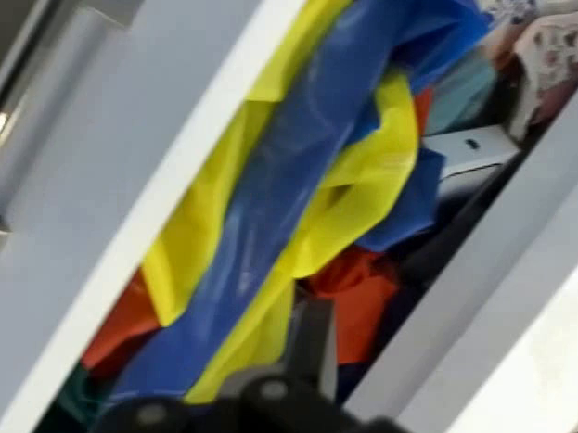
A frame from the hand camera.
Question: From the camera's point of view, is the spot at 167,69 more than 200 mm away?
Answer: yes

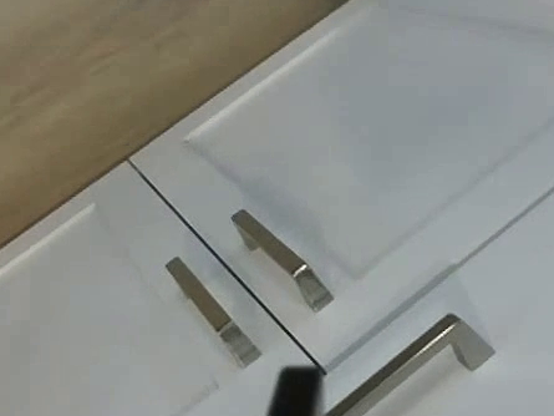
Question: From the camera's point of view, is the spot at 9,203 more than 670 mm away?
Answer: yes

